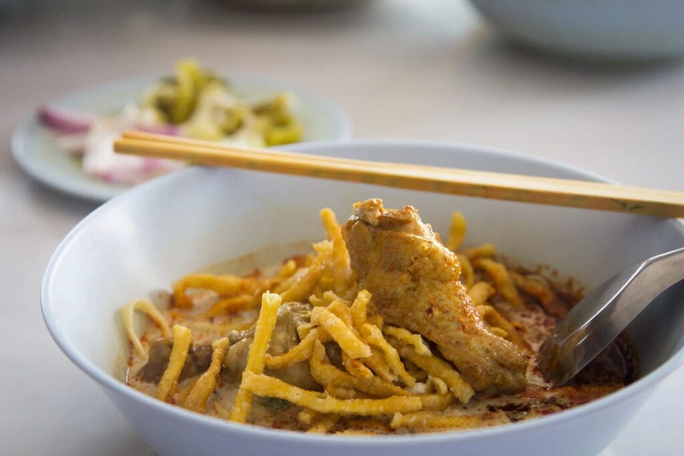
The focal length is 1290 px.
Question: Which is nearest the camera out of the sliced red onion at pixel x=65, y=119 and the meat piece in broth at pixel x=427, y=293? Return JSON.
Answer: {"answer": "meat piece in broth"}

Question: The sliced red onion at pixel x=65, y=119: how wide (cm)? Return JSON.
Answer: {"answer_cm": 1.0}

